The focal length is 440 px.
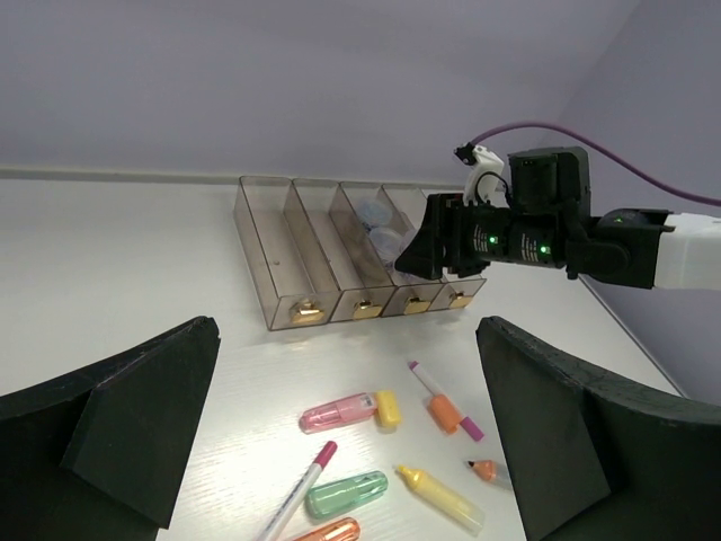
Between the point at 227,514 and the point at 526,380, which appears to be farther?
the point at 227,514

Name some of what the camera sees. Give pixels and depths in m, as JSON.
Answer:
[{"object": "pink-tipped pen", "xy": [299, 490], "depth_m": 0.409}, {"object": "thin pink pen", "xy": [471, 428], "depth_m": 0.526}, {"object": "small yellow cap", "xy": [389, 407], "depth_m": 0.493}]

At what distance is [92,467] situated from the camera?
0.275ft

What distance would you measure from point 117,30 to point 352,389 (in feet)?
1.668

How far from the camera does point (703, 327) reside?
2.427 ft

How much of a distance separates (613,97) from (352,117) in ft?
1.687

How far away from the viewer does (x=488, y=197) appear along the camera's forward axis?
49.0cm

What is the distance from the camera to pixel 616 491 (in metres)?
0.069

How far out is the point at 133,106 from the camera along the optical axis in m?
0.590

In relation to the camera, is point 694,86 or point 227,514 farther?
point 694,86

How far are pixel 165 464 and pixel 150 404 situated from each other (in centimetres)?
1.9

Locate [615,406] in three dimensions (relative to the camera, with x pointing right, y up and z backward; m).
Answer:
(0.041, -0.021, -0.072)

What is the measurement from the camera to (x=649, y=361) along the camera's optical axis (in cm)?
76.0

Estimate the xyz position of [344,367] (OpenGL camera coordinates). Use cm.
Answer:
(-2.3, -10.9, -52.8)

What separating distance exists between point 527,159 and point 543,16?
0.494m

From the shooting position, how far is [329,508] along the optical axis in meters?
0.407

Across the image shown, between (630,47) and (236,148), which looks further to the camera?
(630,47)

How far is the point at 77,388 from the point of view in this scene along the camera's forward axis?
0.086 meters
